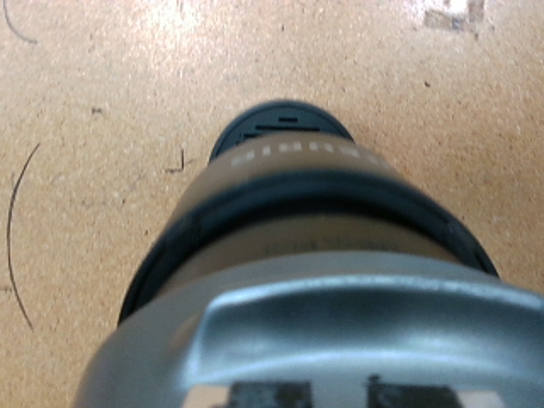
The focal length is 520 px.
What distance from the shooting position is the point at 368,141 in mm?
418

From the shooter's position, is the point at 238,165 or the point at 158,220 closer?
the point at 238,165

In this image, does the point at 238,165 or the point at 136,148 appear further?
the point at 136,148

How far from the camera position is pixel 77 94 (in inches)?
15.86

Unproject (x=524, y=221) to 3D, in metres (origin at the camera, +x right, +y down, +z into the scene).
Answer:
(0.204, 0.016, 0.439)

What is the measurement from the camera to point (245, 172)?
0.156 metres

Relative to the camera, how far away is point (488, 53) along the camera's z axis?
40.4cm

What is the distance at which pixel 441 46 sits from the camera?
15.81 inches

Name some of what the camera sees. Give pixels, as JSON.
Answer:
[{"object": "grey-rimmed lid", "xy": [340, 332]}]

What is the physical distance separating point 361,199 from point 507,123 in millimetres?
319

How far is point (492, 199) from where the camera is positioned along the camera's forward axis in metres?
0.433

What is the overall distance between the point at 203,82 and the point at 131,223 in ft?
0.425

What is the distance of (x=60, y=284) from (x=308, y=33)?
0.950 ft

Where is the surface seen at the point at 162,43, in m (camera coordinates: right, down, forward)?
(-0.090, -0.121, 0.395)

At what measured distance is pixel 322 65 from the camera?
0.402m

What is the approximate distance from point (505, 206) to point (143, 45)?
31.8 cm

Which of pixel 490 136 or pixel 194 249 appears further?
pixel 490 136

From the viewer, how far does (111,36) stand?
1.289ft
